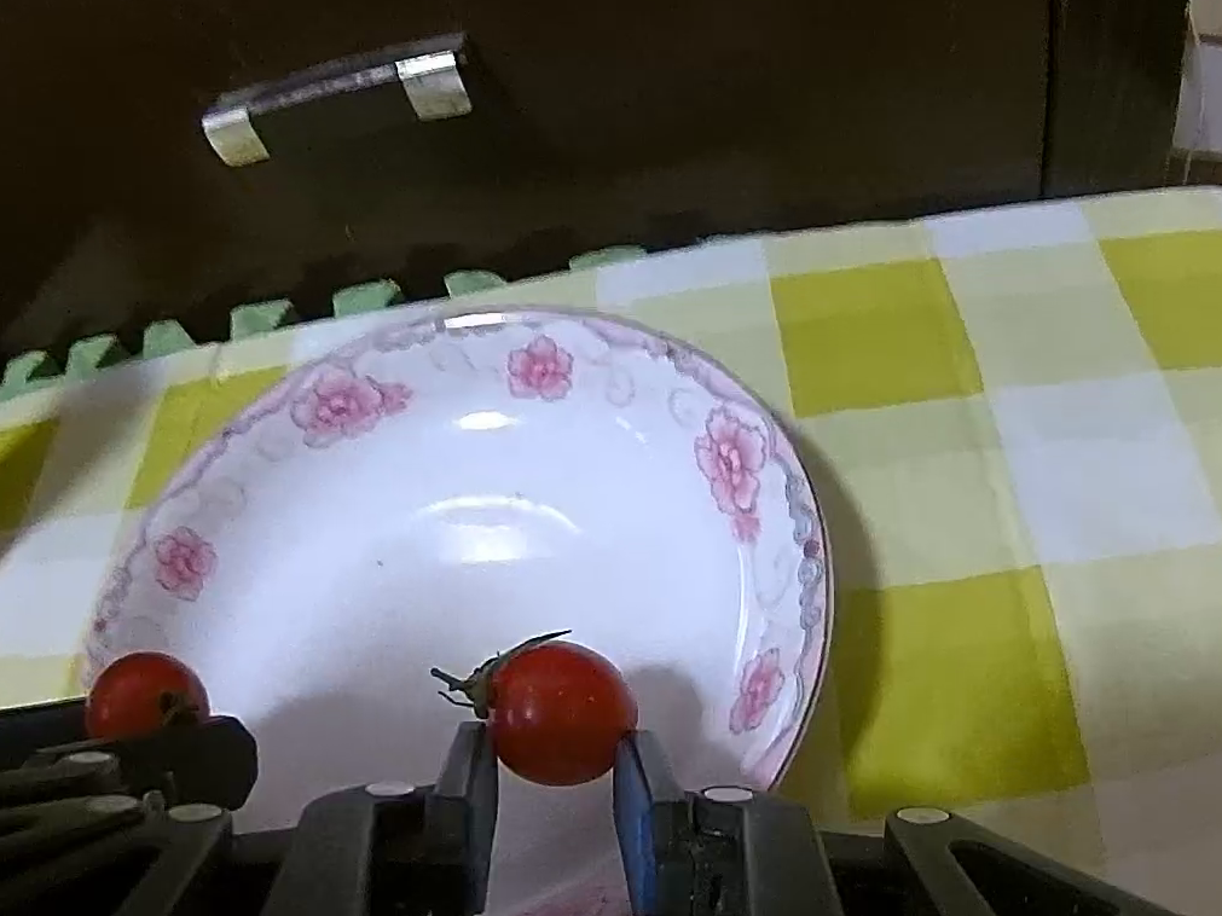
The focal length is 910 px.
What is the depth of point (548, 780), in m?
0.14
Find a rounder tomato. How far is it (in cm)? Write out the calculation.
Pixel: (561, 714)
Endpoints: (506, 651), (605, 772)
Size in pixels = sqrt((605 - 506)^2 + (772 - 651)^2) = 156 px
Physical size ≈ 2.4 cm
Distance from the camera = focal length * physical size / size in pixels = 910 * 2.4 / 156 = 14.0 cm
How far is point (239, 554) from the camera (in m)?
0.24
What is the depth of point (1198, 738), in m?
0.16
